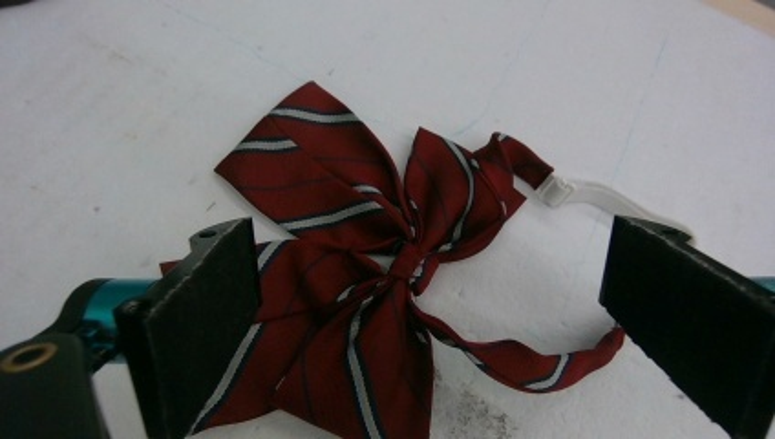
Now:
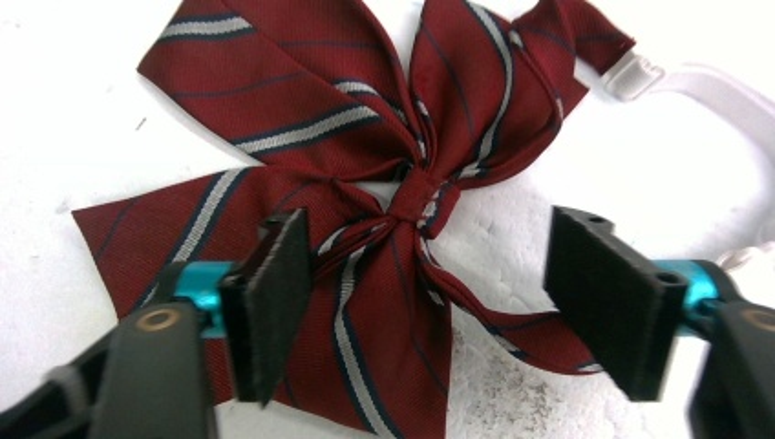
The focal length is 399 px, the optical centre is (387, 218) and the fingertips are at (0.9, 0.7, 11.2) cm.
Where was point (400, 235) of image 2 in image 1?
[397, 289]
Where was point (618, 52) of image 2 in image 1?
[543, 175]
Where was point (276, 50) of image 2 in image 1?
[313, 162]
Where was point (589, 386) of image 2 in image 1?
[539, 418]
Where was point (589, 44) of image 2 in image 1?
[525, 169]
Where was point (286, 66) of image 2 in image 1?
[319, 173]
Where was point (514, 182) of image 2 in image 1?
[476, 259]
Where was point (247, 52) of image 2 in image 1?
[293, 162]
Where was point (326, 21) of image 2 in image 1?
[348, 145]
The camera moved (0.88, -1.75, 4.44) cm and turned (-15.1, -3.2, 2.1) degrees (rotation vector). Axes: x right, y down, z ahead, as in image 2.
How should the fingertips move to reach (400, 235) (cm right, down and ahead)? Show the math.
Match in image 1: (397, 289)
Lens distortion: small
Corrected for the turn = (397, 289) rotated by (15.1, 3.2, -2.1) degrees = (420, 182)
Shift in y = 182 - 235 = -53 px
Pixels from centre = 182 - 218 = -36 px
Depth = (focal length * move down - pixels from centre * move ahead) / shift = (399 * (-1.75) - (-36) * 4.44) / (-53) = (-698.25 - (-159.84)) / (-53) = -538.41 / (-53) = 10.2 cm
Right of the camera = (x - centre x) * depth / focal length = (400 - 387) * 10.2 / 399 = 0.3 cm
Down from the camera = (y - centre y) * depth / focal length = (235 - 218) * 10.2 / 399 = 0.4 cm
From the fingertips = (right, down, depth) - fingertips = (0.3, 0.4, 10.2) - (0.9, 0.7, 11.2) = (-0.6, -0.3, -1.0) cm
Would the fingertips close on that exact spot? yes
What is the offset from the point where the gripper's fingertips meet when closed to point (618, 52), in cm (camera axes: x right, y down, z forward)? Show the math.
Match in image 1: (543, 175)
Lens distortion: small
Corrected for the turn = (543, 175) rotated by (15.1, 3.2, -2.1) degrees = (578, 53)
Shift in x = 578 - 618 = -40 px
Pixels from centre = 578 - 387 = 191 px
Depth = (focal length * move right - pixels from centre * move ahead) / shift = (399 * 0.88 - 191 * 4.44) / (-40) = (351.12 - 848.04) / (-40) = -496.92 / (-40) = 12.4 cm
Right of the camera = (x - centre x) * depth / focal length = (618 - 387) * 12.4 / 399 = 7.2 cm
Down from the camera = (y - centre y) * depth / focal length = (52 - 218) * 12.4 / 399 = -5.2 cm
From the fingertips = (right, down, depth) - fingertips = (7.2, -5.2, 12.4) - (0.9, 0.7, 11.2) = (6.3, -5.9, 1.2) cm
Would the fingertips close on that exact spot? no
